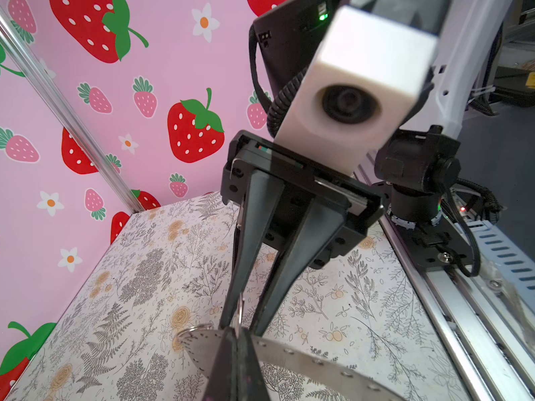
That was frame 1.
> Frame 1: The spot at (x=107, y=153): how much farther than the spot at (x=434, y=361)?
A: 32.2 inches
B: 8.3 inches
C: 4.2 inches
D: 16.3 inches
D
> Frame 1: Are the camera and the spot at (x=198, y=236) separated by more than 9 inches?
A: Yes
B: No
A
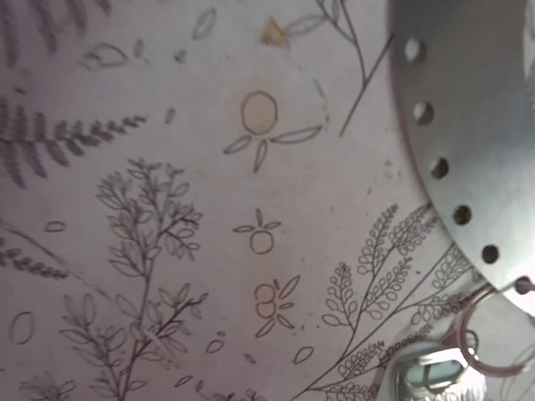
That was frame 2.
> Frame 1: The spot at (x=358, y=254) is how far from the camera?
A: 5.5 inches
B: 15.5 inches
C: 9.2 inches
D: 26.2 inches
B
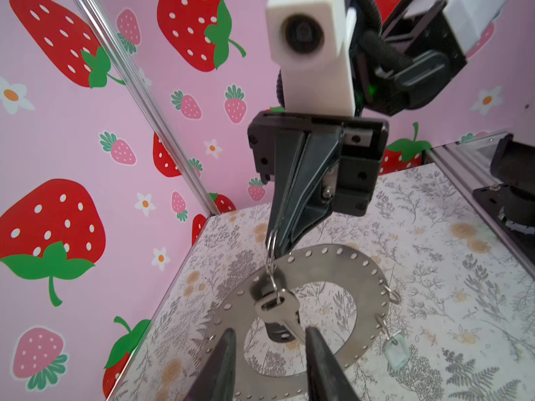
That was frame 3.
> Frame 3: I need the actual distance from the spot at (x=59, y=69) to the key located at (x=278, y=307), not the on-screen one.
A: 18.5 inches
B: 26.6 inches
B
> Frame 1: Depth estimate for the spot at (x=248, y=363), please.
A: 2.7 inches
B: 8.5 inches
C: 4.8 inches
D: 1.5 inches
A
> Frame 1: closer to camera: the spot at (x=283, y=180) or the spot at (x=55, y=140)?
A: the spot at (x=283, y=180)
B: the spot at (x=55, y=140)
A
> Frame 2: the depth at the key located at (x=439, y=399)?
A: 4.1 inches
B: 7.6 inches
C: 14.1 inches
A
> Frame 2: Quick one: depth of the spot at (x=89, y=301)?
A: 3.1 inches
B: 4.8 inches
B
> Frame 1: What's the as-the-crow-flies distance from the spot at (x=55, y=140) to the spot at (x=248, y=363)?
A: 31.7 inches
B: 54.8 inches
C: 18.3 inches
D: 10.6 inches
A
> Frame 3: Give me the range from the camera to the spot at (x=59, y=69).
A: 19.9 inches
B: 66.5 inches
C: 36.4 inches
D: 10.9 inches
A
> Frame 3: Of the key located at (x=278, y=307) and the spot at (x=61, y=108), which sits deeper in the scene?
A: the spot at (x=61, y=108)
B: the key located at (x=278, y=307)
A
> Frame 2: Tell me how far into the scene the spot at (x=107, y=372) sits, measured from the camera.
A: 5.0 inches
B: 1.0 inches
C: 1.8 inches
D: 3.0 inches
A
